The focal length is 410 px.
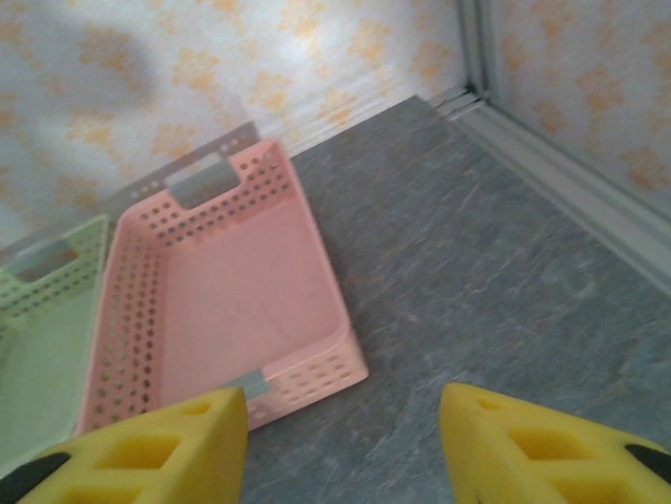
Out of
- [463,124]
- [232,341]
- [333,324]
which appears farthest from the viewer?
[463,124]

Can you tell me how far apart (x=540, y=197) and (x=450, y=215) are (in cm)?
8.5

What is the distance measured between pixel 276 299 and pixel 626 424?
0.295 metres

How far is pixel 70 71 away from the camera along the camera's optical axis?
44.8cm

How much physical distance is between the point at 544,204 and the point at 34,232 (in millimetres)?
624

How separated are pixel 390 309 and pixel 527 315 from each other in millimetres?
111

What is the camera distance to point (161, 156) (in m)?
0.537

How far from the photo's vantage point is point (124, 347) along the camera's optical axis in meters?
0.362

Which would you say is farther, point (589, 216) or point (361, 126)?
point (361, 126)

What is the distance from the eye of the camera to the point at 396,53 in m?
0.547

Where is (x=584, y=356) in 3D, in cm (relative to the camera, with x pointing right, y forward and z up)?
(17.0, 28.2, -7.5)

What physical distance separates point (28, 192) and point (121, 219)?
0.510ft

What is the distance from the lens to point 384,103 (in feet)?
1.926

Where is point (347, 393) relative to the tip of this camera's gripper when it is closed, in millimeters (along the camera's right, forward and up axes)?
(6, 231, -79)

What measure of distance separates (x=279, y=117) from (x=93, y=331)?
0.347 metres

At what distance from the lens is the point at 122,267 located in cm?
42.1

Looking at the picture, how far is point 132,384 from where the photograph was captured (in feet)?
1.136

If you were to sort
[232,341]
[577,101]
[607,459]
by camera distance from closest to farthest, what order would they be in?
1. [607,459]
2. [232,341]
3. [577,101]

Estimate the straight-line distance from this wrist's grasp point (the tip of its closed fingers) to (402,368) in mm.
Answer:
242

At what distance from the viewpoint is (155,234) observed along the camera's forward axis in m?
0.494

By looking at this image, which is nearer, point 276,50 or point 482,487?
point 482,487

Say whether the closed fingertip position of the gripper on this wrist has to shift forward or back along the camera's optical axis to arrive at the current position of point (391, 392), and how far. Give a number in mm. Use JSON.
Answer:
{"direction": "forward", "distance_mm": 220}

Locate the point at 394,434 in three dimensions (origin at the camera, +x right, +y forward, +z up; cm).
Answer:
(3.9, 29.2, -13.2)

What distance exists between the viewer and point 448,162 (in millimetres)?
467

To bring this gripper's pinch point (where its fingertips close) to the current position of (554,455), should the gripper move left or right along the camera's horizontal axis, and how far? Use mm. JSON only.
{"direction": "right", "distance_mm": 37}

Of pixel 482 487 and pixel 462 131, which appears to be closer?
pixel 482 487

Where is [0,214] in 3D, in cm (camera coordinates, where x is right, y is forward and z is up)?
(-43.3, 51.9, 4.3)
